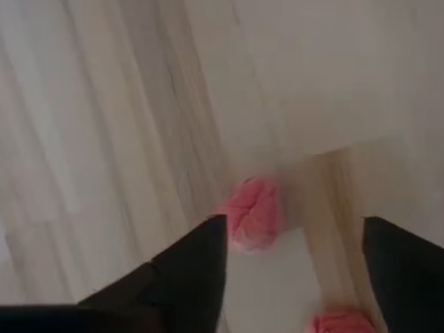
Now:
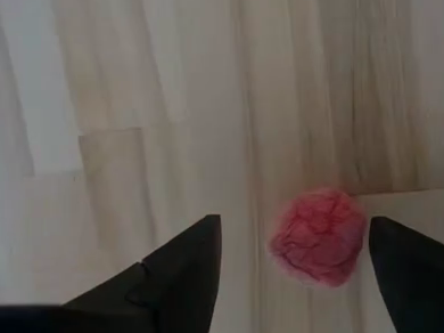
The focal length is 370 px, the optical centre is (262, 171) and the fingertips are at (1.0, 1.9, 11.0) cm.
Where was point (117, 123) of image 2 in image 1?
[31, 221]
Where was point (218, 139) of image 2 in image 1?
[104, 222]
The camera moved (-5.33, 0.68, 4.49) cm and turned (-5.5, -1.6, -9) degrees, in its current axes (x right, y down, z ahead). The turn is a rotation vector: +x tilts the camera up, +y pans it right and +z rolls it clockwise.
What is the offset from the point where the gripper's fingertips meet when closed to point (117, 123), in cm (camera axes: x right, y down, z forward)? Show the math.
Same point in image 1: (31, 221)
Lens distortion: small
Without the rotation = (31, 221) rotated by (5.5, 1.6, 9) degrees = (44, 150)
Shift in x = 44 - 117 = -73 px
Pixels from centre = 44 - 262 = -218 px
Depth = (focal length × move right - pixels from centre × move ahead) / shift = (370 × (-5.33) - (-218) × 4.49) / (-73) = (-1972.1 - (-978.82)) / (-73) = -993.28 / (-73) = 13.6 cm
Right of the camera = (x - centre x) × depth / focal length = (117 - 262) × 13.6 / 370 = -5.3 cm
Down from the camera = (y - centre y) × depth / focal length = (123 - 171) × 13.6 / 370 = -1.8 cm
Offset = (right, down, depth) - fingertips = (-5.3, -1.8, 13.6) - (1.0, 1.9, 11.0) = (-6.3, -3.7, 2.6) cm
Would the fingertips close on that exact spot? no
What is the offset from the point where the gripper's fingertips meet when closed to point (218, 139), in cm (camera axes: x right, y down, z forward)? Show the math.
Same point in image 1: (104, 222)
Lens distortion: small
Without the rotation = (104, 222) rotated by (5.5, 1.6, 9) degrees = (114, 162)
Shift in x = 114 - 218 = -104 px
Pixels from centre = 114 - 262 = -148 px
Depth = (focal length × move right - pixels from centre × move ahead) / shift = (370 × (-5.33) - (-148) × 4.49) / (-104) = (-1972.1 - (-664.52)) / (-104) = -1307.58 / (-104) = 12.6 cm
Right of the camera = (x - centre x) × depth / focal length = (218 - 262) × 12.6 / 370 = -1.5 cm
Down from the camera = (y - centre y) × depth / focal length = (139 - 171) × 12.6 / 370 = -1.1 cm
Offset = (right, down, depth) - fingertips = (-1.5, -1.1, 12.6) - (1.0, 1.9, 11.0) = (-2.5, -3.0, 1.6) cm
Would the fingertips close on that exact spot? no
